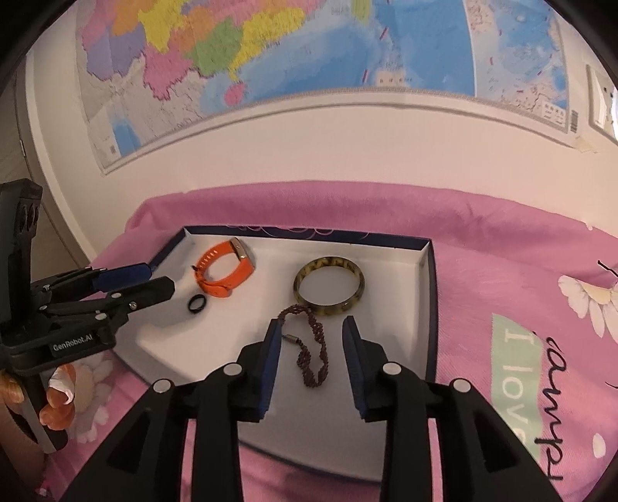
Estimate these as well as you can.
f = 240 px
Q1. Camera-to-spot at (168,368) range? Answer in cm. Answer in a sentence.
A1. The distance between the camera and the spot at (168,368) comes out to 17.2 centimeters.

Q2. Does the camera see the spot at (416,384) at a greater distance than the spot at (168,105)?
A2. no

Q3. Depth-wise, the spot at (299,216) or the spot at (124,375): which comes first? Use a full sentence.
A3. Between the spot at (299,216) and the spot at (124,375), the one more in the foreground is the spot at (124,375).

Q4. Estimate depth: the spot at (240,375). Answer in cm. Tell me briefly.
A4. The spot at (240,375) sits 7.4 centimeters from the camera.

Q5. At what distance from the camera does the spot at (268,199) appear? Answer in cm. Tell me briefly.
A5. The spot at (268,199) sits 30.7 centimeters from the camera.

